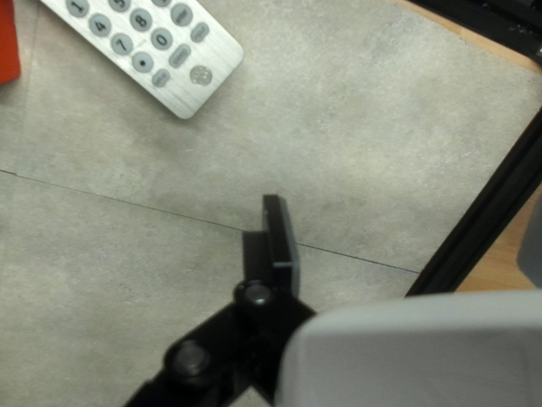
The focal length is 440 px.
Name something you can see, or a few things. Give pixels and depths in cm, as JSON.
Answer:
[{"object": "remote control", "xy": [140, 30], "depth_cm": 20.1}]

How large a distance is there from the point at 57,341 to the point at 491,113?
1.122 ft

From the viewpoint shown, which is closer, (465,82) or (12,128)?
(12,128)

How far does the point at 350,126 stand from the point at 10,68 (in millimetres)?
188

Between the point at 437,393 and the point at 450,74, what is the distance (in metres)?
0.231

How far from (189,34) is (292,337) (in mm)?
167

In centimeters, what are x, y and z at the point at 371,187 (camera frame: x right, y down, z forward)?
(6.7, -1.1, 29.4)

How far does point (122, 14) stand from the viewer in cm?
19.7

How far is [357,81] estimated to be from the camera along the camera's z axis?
252mm

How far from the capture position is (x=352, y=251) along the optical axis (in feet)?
1.057

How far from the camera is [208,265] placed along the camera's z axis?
1.009ft

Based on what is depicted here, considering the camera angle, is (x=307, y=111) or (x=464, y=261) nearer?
(x=307, y=111)

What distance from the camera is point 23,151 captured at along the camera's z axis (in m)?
0.242

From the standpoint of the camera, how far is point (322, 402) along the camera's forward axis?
0.226 feet

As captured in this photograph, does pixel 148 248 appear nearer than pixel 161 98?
No

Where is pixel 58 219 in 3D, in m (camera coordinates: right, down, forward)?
(-0.134, 0.010, 0.269)

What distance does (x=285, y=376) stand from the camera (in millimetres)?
73

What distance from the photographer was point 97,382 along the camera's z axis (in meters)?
0.354
